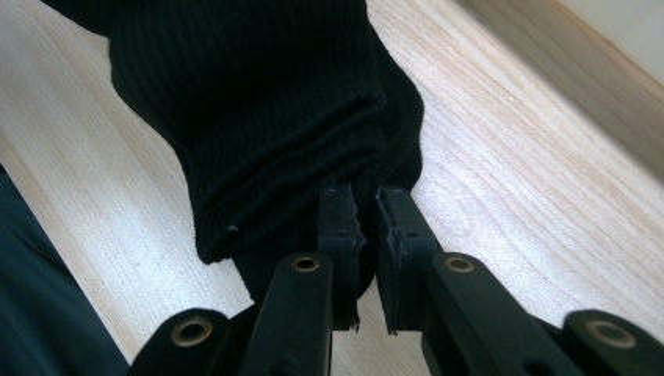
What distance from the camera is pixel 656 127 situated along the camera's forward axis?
0.114 metres

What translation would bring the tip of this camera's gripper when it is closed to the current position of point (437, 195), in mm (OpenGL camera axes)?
(29, 4, -10)

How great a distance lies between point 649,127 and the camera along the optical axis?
114 millimetres

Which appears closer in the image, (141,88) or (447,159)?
(141,88)

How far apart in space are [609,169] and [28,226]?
297mm

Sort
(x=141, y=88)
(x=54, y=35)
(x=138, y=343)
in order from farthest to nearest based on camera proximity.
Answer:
(x=54, y=35) → (x=138, y=343) → (x=141, y=88)

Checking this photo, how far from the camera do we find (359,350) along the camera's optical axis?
4.73 inches

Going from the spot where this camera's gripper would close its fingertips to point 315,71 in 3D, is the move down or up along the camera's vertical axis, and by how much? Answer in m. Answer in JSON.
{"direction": "up", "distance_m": 0.038}

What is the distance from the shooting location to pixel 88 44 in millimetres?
155

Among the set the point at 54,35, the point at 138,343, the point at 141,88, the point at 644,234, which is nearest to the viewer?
the point at 141,88

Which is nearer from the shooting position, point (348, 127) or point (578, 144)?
point (348, 127)

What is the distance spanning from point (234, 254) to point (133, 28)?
0.208ft

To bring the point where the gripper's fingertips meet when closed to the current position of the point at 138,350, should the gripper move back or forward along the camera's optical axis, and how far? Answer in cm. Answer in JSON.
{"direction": "forward", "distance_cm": 1.9}

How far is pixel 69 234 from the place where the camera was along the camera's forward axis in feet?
0.470

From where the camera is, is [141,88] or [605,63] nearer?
[141,88]

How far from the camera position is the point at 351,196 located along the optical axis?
0.085 metres

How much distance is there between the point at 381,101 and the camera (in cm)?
9.2

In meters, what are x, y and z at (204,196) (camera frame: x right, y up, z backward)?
(-0.035, -0.003, -0.094)

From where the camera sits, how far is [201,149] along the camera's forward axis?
97mm

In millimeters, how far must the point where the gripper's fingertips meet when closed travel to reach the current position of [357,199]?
22

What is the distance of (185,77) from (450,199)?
93 mm

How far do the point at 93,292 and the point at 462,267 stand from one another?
14.6cm

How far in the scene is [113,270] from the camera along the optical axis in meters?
0.138

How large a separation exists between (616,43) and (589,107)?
0.070ft

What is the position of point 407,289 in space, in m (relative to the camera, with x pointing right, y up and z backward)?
(0.015, -0.020, -0.066)

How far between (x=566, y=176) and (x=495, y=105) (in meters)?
0.034

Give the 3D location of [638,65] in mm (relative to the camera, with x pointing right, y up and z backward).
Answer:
(102, 41, -113)
